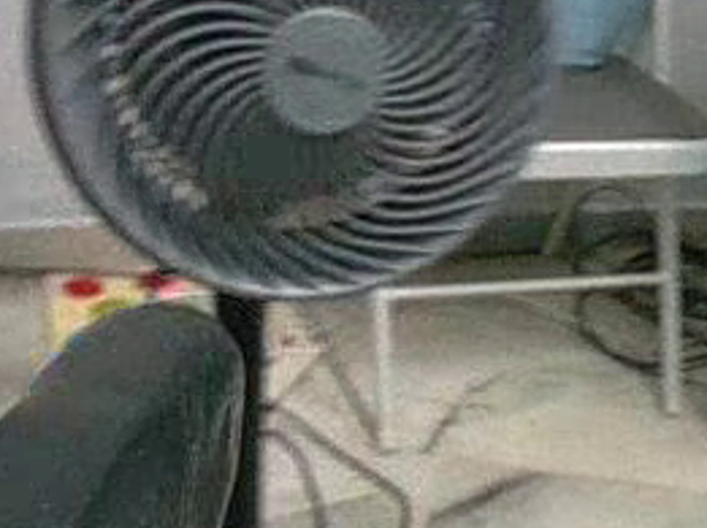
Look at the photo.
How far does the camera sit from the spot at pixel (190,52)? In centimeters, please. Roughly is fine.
About 54 cm
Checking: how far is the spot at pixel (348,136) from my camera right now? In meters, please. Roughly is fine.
About 0.57 m
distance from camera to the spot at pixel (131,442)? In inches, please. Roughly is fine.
About 3 in
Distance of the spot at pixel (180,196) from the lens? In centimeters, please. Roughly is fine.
About 57 cm
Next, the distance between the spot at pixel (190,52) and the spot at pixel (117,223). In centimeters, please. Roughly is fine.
About 9 cm
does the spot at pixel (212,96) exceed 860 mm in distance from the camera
Nope
